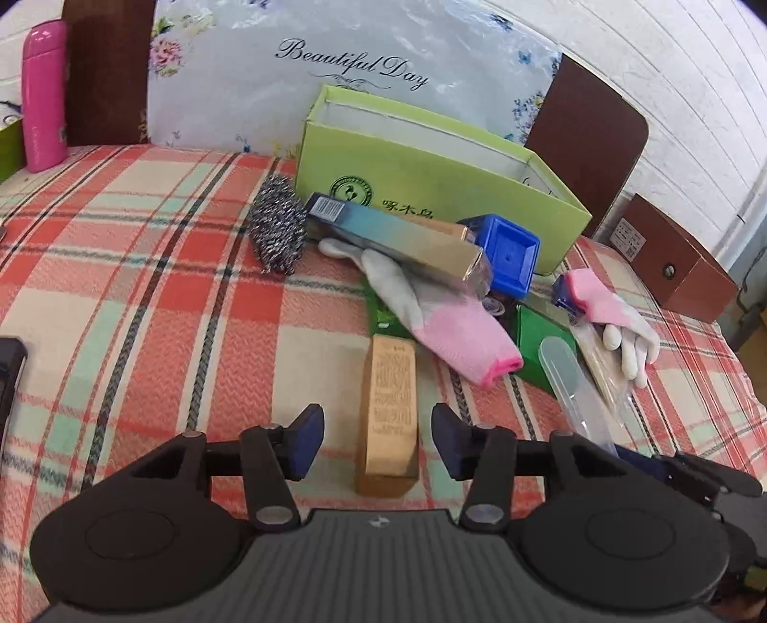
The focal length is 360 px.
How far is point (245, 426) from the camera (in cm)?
16.7
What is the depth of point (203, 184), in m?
0.292
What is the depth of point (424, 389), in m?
0.213
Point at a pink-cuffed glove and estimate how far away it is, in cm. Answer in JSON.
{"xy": [451, 323], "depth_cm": 21.7}
